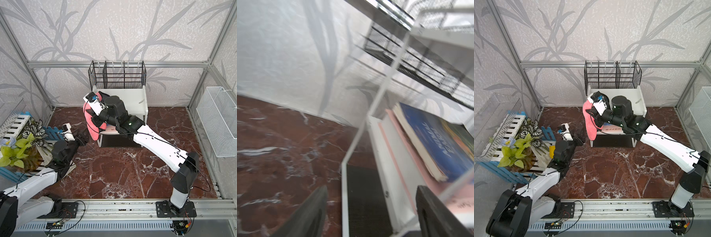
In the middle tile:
left/right shift for the thin white leg seen at x=344, y=195 - Left: 2.4 inches.
Up or down in image to aim the jaws at the thin white leg seen at x=344, y=195 - Down.
